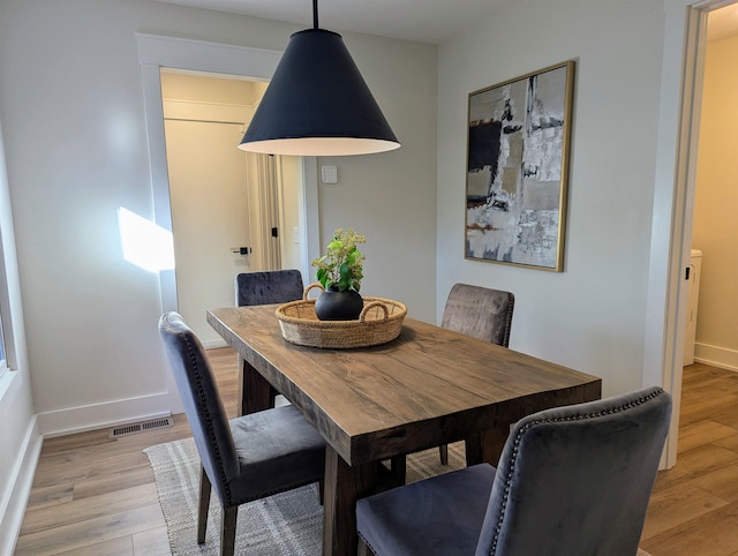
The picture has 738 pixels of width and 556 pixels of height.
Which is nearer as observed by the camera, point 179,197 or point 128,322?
point 128,322

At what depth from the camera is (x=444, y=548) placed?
1.13 m

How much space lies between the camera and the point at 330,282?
183 centimetres

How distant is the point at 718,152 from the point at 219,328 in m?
3.92

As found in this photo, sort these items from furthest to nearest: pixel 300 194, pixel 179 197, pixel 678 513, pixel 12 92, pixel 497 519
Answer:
pixel 179 197 > pixel 300 194 > pixel 12 92 > pixel 678 513 > pixel 497 519

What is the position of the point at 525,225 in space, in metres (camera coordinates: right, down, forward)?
(0.93, -0.31, 2.92)

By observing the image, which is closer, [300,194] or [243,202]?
[300,194]

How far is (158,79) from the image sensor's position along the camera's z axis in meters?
2.81

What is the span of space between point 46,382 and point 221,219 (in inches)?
85.8

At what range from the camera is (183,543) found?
1849mm

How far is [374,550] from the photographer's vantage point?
1.24 metres

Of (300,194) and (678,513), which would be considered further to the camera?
(300,194)

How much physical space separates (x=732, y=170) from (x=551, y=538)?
397 centimetres

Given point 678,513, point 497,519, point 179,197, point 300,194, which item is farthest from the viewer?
point 179,197

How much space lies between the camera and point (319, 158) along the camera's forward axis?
3350 millimetres

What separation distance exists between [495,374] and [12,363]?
7.33 feet

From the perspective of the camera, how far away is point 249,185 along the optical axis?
183 inches

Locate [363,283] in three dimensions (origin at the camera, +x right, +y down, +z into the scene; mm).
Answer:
(-38, 38, 3623)

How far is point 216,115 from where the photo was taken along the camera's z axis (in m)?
4.39

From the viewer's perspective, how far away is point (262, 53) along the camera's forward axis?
3057 millimetres

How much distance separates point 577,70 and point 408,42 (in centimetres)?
139

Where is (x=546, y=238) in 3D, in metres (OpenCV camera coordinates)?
(1.01, -0.23, 2.80)

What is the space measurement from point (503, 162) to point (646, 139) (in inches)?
36.5
